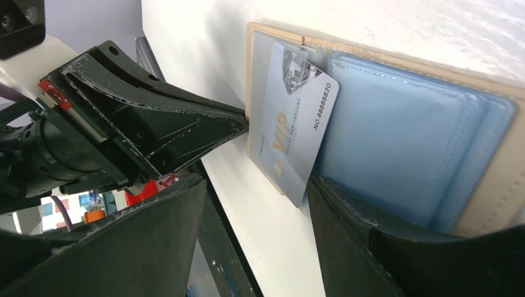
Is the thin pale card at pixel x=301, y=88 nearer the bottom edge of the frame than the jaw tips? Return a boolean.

False

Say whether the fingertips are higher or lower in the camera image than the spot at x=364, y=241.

Higher

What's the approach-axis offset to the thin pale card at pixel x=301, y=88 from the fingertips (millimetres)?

33

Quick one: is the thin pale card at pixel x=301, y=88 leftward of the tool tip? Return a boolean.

False

